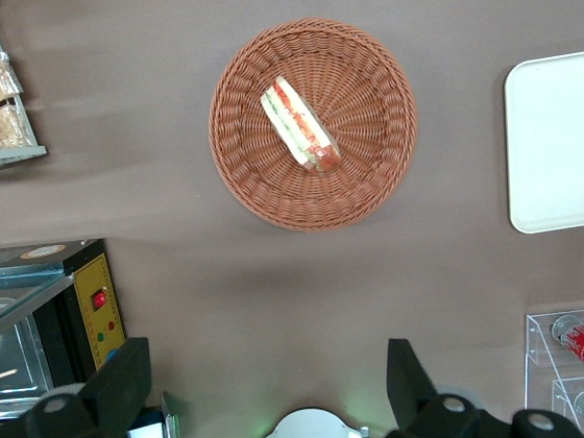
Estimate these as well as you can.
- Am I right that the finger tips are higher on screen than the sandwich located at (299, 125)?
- No
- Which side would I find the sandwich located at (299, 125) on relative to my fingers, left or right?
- Right
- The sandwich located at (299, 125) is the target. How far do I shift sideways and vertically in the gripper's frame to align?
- Right: 1.1 centimeters; up: 10.6 centimeters
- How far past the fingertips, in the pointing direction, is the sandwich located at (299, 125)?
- 38.1 centimeters
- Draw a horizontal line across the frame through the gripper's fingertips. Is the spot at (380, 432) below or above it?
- Below
